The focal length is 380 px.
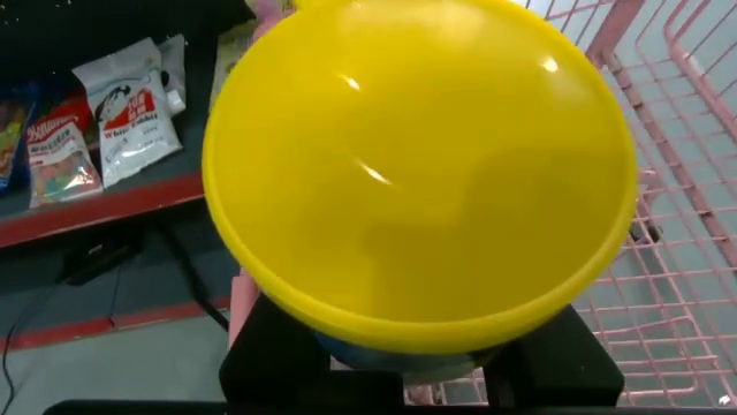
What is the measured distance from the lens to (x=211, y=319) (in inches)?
37.21

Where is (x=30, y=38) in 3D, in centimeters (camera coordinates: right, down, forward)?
(-58.1, -28.9, 62.5)

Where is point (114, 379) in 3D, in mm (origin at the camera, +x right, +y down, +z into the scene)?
(-662, 439, 950)

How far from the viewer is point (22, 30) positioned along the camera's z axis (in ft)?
2.007

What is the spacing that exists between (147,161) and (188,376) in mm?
610

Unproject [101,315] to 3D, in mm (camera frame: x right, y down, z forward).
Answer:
(-689, 271, 943)

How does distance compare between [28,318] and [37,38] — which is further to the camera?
[28,318]

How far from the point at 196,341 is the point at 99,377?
29.0cm

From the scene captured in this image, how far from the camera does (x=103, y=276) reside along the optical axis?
975 mm

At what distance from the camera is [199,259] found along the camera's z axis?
92.1cm

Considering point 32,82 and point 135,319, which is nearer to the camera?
point 32,82

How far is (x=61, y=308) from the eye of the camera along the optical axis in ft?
3.195

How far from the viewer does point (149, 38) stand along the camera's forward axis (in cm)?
58.8

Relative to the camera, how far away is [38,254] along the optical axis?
3.432 feet

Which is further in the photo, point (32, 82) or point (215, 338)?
point (215, 338)

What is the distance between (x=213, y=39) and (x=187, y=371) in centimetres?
76.5

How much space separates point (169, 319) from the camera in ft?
3.155

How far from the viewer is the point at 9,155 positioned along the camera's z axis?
60.2 centimetres

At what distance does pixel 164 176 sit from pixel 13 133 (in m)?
0.324

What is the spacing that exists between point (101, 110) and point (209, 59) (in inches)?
7.27

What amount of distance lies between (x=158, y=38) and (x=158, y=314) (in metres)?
0.654
